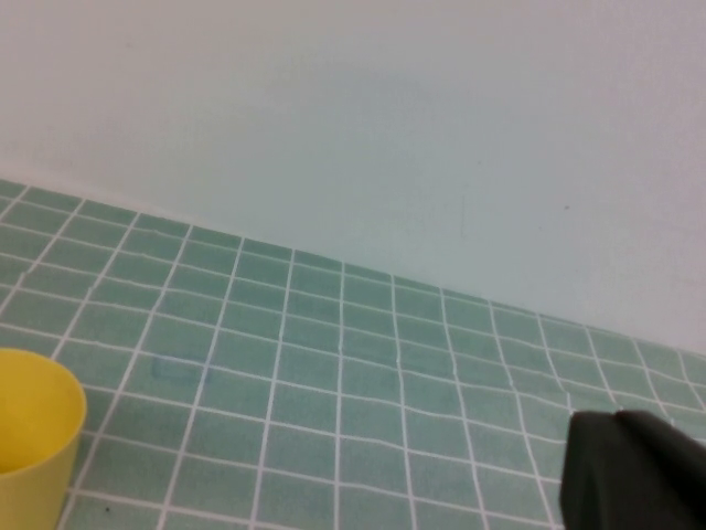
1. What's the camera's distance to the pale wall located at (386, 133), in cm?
57.4
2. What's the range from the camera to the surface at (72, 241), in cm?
55.2
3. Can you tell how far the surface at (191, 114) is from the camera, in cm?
57.3
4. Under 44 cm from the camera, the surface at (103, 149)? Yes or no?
no
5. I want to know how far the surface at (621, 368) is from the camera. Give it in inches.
24.3
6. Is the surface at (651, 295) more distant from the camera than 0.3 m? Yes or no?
yes
